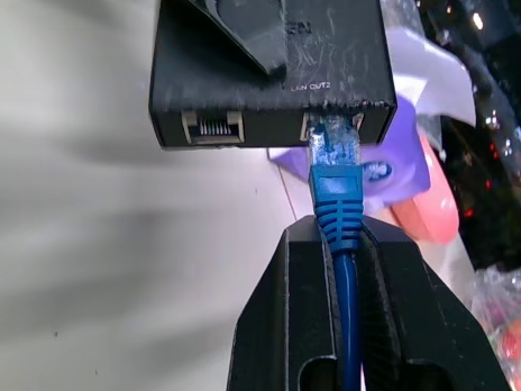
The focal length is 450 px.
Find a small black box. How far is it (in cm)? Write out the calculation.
Pixel: (211, 99)
Edge pixels: (153, 64), (388, 55)
Apparent size = √((388 − 153)² + (64 − 55)²) = 235 px
Real size ≈ 5.7 cm
Depth = focal length × real size / apparent size = 450 × 5.7 / 235 = 10.9 cm
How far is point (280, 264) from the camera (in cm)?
7.9
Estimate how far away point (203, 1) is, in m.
0.103
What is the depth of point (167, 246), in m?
0.208
